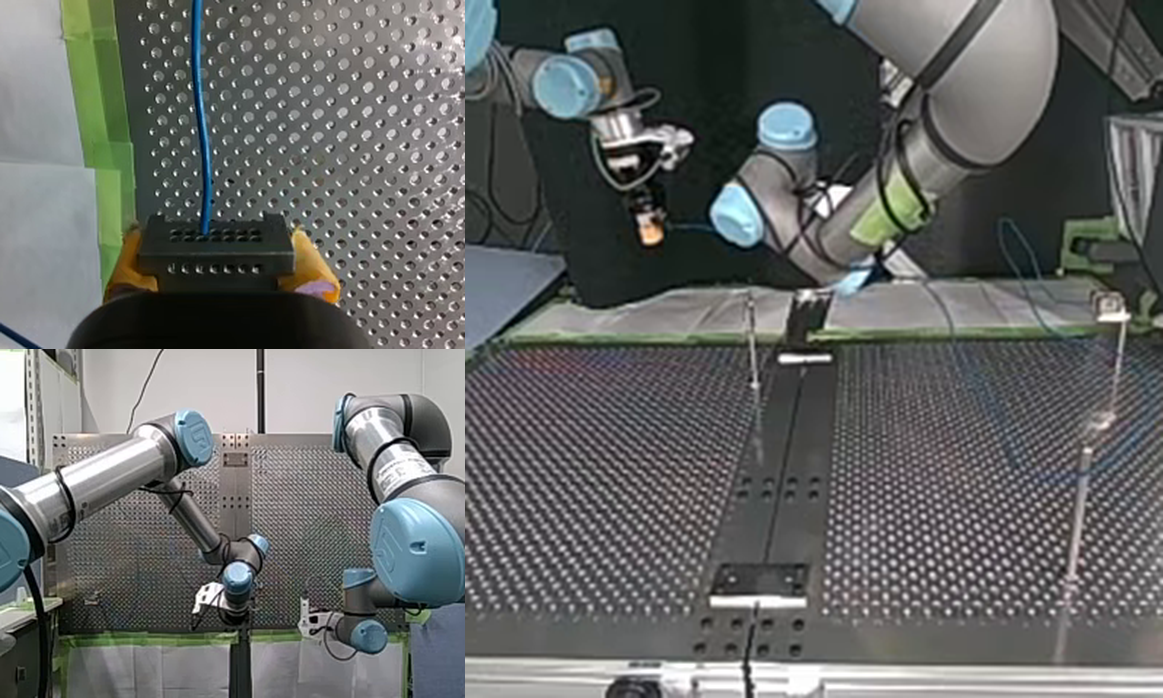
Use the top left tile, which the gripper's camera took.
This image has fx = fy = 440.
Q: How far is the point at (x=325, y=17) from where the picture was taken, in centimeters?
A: 36.4 centimeters.
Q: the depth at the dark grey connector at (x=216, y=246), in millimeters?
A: 118 millimeters.
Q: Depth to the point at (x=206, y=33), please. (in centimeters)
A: 37.9 centimeters.
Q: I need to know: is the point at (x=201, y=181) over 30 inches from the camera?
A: No.
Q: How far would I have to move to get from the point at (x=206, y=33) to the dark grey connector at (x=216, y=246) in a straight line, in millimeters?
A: 296 millimeters.
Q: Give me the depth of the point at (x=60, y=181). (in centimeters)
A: 43.3 centimeters.
